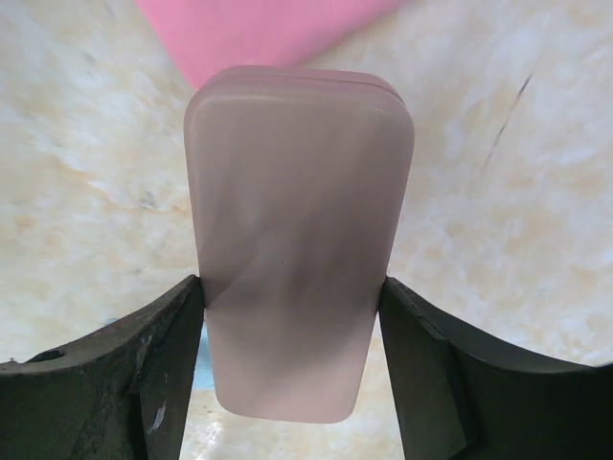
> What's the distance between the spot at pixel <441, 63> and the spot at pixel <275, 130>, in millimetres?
182 millimetres
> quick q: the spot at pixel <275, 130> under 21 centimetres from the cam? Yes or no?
yes
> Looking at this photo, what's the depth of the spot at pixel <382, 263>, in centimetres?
12.9 centimetres
